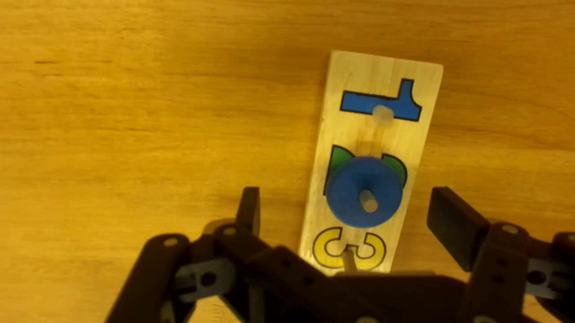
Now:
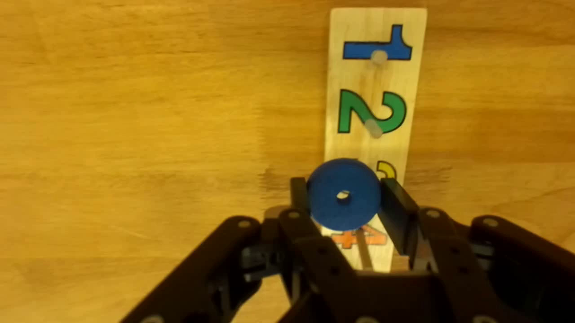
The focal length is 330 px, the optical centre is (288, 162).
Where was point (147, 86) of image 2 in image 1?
[84, 163]
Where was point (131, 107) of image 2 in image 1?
[64, 185]
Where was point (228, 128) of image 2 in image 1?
[178, 214]
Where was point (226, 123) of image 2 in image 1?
[176, 209]
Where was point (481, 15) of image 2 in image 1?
[466, 113]
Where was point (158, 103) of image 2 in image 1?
[97, 182]
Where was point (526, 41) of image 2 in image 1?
[515, 144]
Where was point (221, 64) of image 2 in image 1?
[172, 145]
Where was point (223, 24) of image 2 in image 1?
[176, 102]
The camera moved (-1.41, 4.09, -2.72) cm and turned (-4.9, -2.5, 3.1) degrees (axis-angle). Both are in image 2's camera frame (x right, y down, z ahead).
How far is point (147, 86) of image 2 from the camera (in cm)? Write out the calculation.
Same point in image 1: (84, 163)
Lens distortion: small
Without the rotation = (84, 163) rotated by (4.9, 2.5, -3.1) degrees = (103, 145)
Parallax in y = 145 - 86 = 59 px
Pixels from centre = 145 - 162 = -17 px
Depth = (focal length · move down - pixels from centre · move ahead) / parallax = (330 · 4.09 - (-17) · (-2.72)) / 59 = (1349.7 - 46.24) / 59 = 1303.46 / 59 = 22.1 cm
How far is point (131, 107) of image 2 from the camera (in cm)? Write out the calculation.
Same point in image 1: (64, 185)
Lens distortion: small
Without the rotation = (64, 185) rotated by (4.9, 2.5, -3.1) degrees = (86, 168)
Parallax in y = 168 - 107 = 61 px
Pixels from centre = 168 - 162 = 6 px
Depth = (focal length · move down - pixels from centre · move ahead) / parallax = (330 · 4.09 - 6 · (-2.72)) / 61 = (1349.7 - (-16.32)) / 61 = 1366.02 / 61 = 22.4 cm
